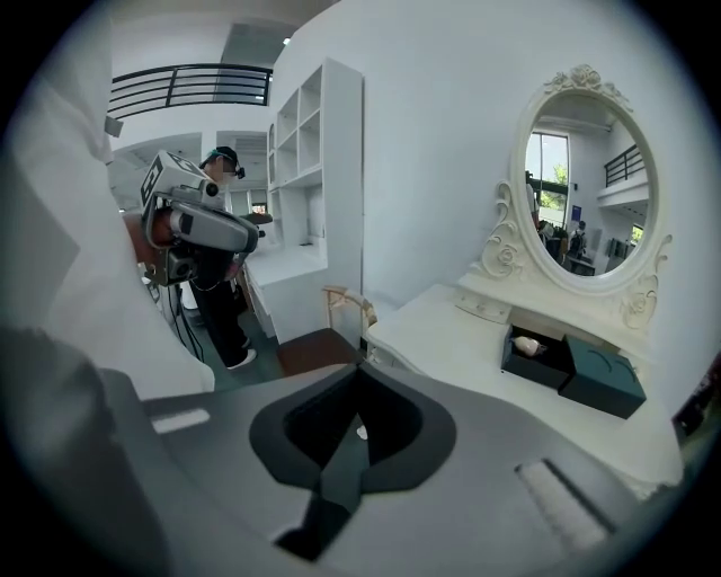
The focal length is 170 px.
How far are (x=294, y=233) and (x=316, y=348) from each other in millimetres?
1039

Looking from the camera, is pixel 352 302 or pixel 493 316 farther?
pixel 352 302

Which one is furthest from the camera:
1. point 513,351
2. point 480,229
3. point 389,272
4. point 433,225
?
point 389,272

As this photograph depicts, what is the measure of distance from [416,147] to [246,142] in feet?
11.540

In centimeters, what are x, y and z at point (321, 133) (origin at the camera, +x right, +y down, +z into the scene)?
(-19.0, -74.7, 66.4)

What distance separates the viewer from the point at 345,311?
117.5 cm

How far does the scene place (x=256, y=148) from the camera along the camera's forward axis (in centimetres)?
256.2

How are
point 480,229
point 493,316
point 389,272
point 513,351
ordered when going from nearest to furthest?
point 513,351 < point 493,316 < point 480,229 < point 389,272

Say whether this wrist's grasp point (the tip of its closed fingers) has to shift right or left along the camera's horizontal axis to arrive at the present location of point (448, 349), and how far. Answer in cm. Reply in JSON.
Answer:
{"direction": "right", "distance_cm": 22.9}

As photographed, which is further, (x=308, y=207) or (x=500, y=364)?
(x=308, y=207)

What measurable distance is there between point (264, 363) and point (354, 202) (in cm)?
139.9

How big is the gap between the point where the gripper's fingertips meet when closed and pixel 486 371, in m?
0.386

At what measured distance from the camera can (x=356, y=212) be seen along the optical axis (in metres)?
0.951

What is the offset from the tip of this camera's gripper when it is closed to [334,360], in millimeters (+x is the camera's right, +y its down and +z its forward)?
(-123, 320, 693)

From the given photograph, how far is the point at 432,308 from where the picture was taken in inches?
21.96

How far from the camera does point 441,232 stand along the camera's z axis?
2.237 ft

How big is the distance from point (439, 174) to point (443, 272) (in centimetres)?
42.6

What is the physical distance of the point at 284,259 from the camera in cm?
106.7

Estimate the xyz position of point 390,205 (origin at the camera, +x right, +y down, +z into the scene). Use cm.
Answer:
(15.7, -41.4, 83.2)

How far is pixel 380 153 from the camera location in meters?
0.767

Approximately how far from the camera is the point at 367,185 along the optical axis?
2.936 feet

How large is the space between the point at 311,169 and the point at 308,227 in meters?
0.722

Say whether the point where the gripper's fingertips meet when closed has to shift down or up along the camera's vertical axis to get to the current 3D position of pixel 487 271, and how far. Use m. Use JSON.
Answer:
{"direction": "up", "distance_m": 0.104}

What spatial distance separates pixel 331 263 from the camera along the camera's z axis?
951mm

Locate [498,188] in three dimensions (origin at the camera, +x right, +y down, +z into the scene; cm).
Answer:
(46.1, -32.2, 43.0)

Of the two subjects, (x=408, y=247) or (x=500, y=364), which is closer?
(x=500, y=364)

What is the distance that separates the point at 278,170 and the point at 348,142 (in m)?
0.721
